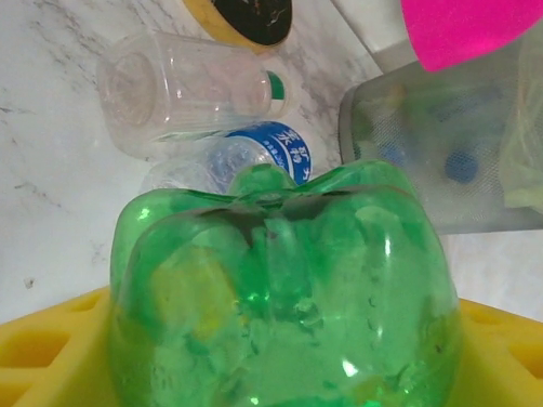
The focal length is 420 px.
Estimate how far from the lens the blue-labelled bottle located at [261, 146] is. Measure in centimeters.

Estimated at 28.3 centimeters.

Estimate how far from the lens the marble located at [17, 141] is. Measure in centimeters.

Estimated at 21.4 centimeters.

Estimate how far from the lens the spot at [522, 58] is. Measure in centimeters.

Estimated at 36.9 centimeters.

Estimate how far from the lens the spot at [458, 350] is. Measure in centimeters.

Estimated at 7.3 centimeters.

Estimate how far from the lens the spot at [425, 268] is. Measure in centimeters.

Estimated at 7.3 centimeters.

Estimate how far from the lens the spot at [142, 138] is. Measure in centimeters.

Estimated at 25.1 centimeters.

